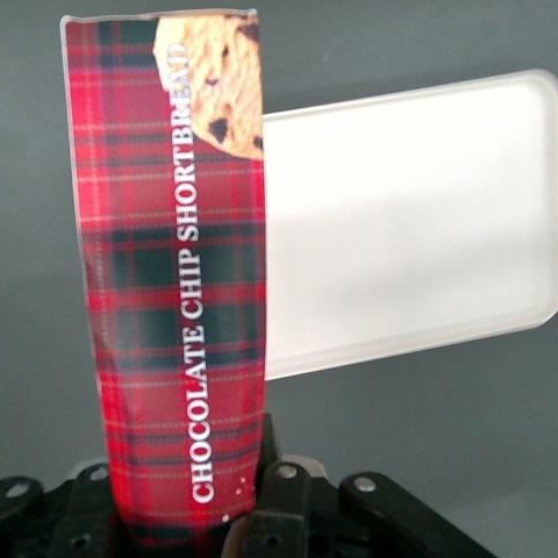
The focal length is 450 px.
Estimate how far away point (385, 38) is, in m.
0.44
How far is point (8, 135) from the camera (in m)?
0.42
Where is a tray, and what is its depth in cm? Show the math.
Location: (416, 222)
Opposite edges: (391, 96), (434, 347)
Span in the image = sqrt((434 - 391)^2 + (347 - 96)^2) = 255 px
Real span: about 27.0 cm
Depth = focal length * real span / span in the image = 450 * 27.0 / 255 = 47.6 cm
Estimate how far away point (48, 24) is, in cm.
40.6
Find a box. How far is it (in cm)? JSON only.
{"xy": [178, 279], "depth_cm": 9.2}
